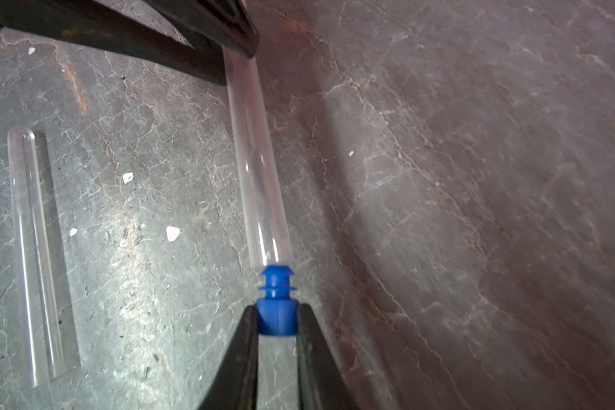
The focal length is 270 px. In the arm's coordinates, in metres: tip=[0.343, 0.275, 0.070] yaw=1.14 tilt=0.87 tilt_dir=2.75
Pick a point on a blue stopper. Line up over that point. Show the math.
Blue stopper: pixel (276, 298)
Where the gripper would land: (275, 324)
Error right in the picture ≈ 0.000 m
Error up in the picture ≈ 0.009 m
Picture right, in the arm's axes = (cos(yaw), sin(yaw)) = (cos(1.14), sin(1.14)) = (0.418, 0.909)
Picture up, in the arm's axes = (-sin(yaw), cos(yaw)) = (-0.909, 0.418)
Move = error right × picture right + error up × picture up = 0.000 × (0.418, 0.909) + 0.009 × (-0.909, 0.418) = (-0.008, 0.004) m
Goal = tip + move = (0.343, 0.275) + (-0.008, 0.004) = (0.335, 0.279) m
Distance to move = √((-0.008)² + 0.004²) = 0.009 m
Already lined up (within 0.02 m)? 0.009 < 0.02, so yes
